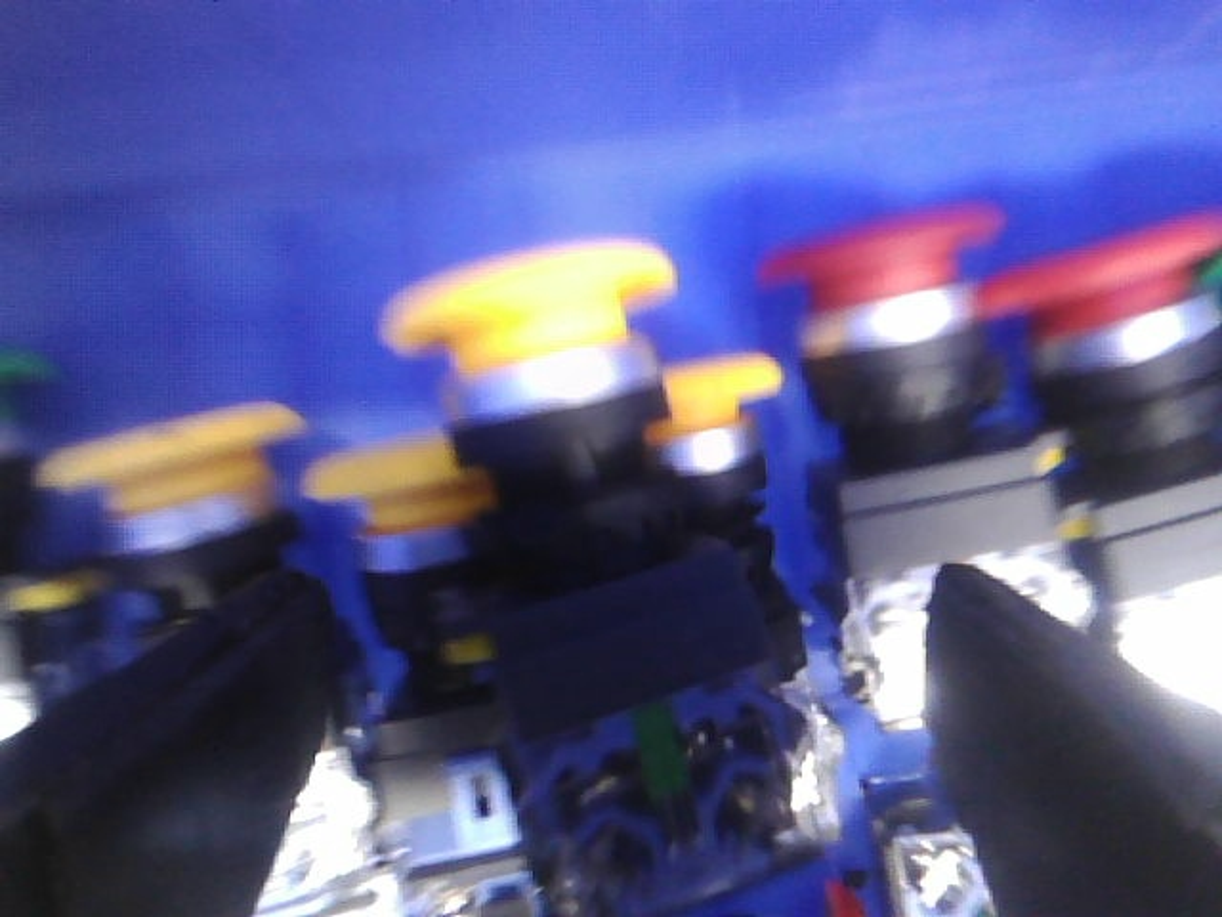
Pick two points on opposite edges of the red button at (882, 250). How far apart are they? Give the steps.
Actual size ~ 1.2 cm
Edges: (876, 223), (893, 296)
Apparent size = sqrt((893 - 876)**2 + (296 - 223)**2) = 75 px
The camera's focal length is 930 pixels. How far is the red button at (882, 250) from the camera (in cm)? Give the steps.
Distance = focal length * actual size / apparent size = 930 * 1.2 / 75 = 14.9 cm
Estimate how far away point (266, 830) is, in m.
0.09
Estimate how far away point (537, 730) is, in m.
0.11
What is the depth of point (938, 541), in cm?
14.3
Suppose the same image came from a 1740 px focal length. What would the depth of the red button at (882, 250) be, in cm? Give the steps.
Distance = focal length * actual size / apparent size = 1740 * 1.2 / 75 = 27.8 cm
